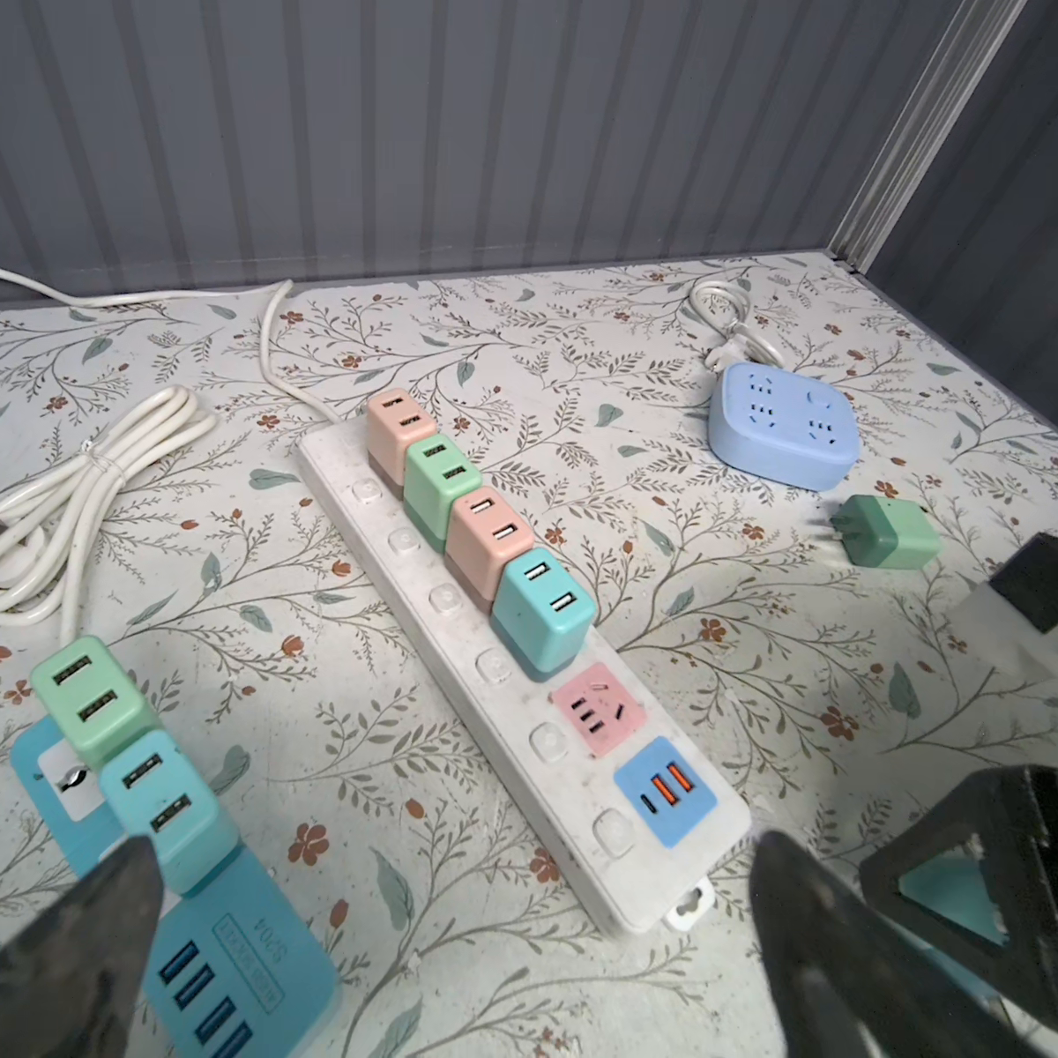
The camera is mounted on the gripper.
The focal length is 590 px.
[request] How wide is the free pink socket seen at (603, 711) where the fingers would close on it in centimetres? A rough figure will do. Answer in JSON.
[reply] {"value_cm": 3}
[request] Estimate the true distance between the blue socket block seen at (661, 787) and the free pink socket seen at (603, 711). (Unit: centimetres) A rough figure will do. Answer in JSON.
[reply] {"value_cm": 4}
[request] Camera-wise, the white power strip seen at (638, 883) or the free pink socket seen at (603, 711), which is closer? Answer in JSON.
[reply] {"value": "white power strip"}
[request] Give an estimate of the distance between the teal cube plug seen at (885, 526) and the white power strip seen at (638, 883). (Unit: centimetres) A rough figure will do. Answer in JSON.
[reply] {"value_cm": 28}
